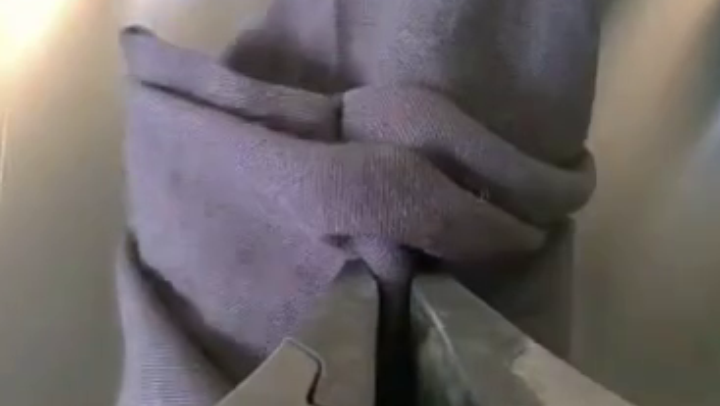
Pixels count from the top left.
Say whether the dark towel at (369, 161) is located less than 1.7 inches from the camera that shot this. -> no
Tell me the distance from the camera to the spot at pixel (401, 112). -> 4.6 inches
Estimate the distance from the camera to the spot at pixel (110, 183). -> 10.0 inches
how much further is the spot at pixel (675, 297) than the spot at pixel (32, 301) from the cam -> 1.6 inches
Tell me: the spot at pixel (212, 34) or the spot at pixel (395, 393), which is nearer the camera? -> the spot at pixel (395, 393)
